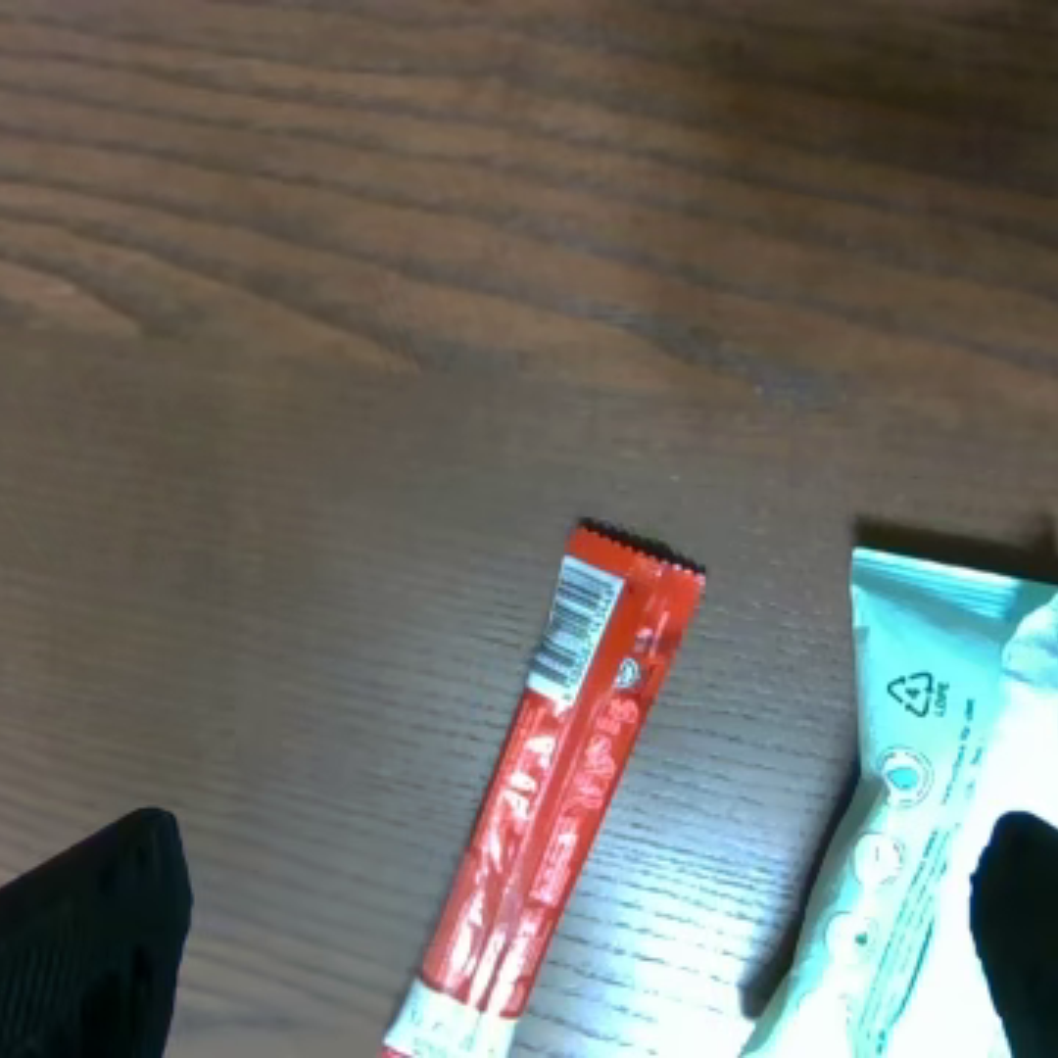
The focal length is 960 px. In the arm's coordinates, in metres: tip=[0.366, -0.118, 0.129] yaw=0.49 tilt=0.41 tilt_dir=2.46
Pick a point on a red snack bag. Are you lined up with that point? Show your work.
Red snack bag: pixel (627, 598)
Spot straight below the gripper: (659, 631)
Offset right in the picture ≈ -0.007 m
Offset up in the picture ≈ 0.008 m
Picture right, in the arm's axes = (cos(yaw), sin(yaw)) = (cos(0.49), sin(0.49)) = (0.882, 0.471)
Picture up, in the arm's axes = (-sin(yaw), cos(yaw)) = (-0.471, 0.882)
Move = offset right × picture right + offset up × picture up = -0.007 × (0.882, 0.471) + 0.008 × (-0.471, 0.882) = (-0.010, 0.004) m
Target = tip + move = (0.366, -0.118) + (-0.010, 0.004) = (0.356, -0.114) m
Distance to move = √((-0.010)² + 0.004²) = 0.011 m
Lined up (within 0.02 m)? 0.011 < 0.02, so yes
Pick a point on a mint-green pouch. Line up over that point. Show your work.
Mint-green pouch: pixel (1050, 703)
Spot straight below the gripper: (659, 631)
Offset right in the picture ≈ 0.082 m
Offset up in the picture ≈ -0.008 m
Picture right, in the arm's axes = (cos(yaw), sin(yaw)) = (cos(0.49), sin(0.49)) = (0.882, 0.471)
Picture up, in the arm's axes = (-sin(yaw), cos(yaw)) = (-0.471, 0.882)
Move = offset right × picture right + offset up × picture up = 0.082 × (0.882, 0.471) + (-0.008) × (-0.471, 0.882) = (0.076, 0.032) m
Target = tip + move = (0.366, -0.118) + (0.076, 0.032) = (0.442, -0.086) m
Distance to move = √(0.076² + 0.032²) = 0.082 m
Already lined up (within 0.02 m)? 0.082 ≥ 0.02, so no
